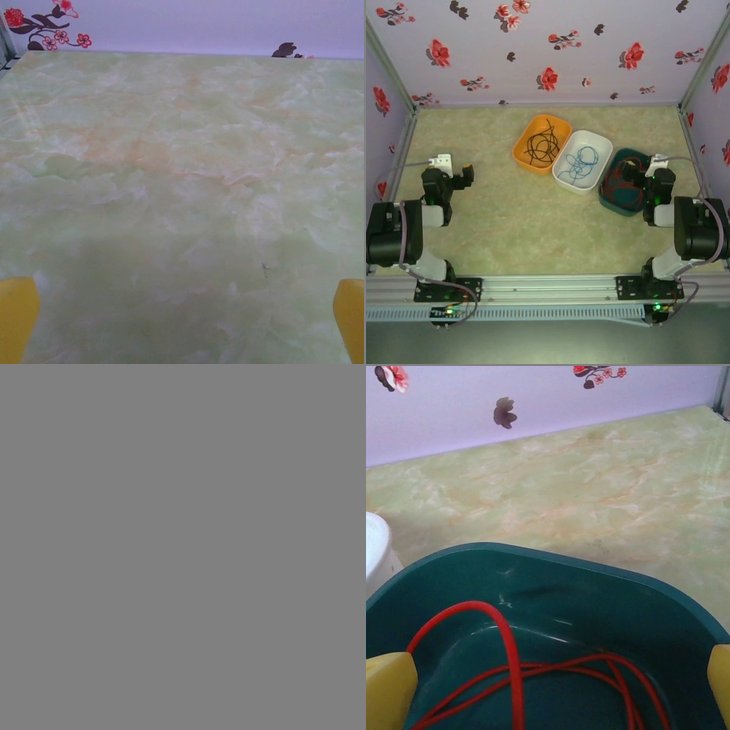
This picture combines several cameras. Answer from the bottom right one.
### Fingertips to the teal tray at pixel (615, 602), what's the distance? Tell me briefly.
About 2.4 inches straight-line.

